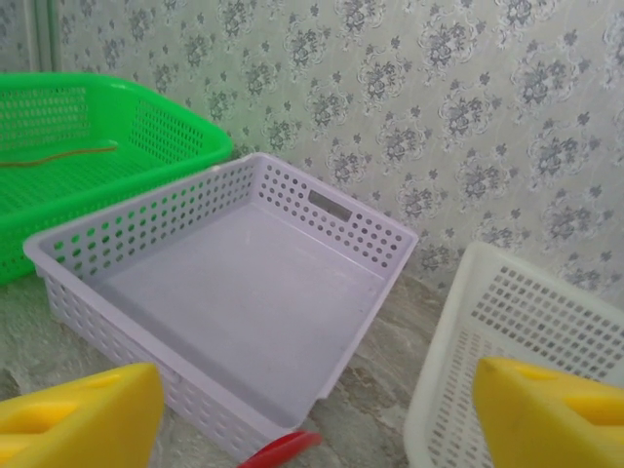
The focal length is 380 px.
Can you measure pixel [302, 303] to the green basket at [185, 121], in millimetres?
312 mm or so.

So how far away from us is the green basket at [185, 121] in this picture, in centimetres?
Approximately 54.1 cm.

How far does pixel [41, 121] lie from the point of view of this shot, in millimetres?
About 504 mm.

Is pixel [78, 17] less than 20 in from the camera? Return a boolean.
False

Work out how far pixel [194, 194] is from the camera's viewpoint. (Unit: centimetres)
It's about 45.2 cm away.

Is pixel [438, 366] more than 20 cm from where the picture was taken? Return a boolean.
True

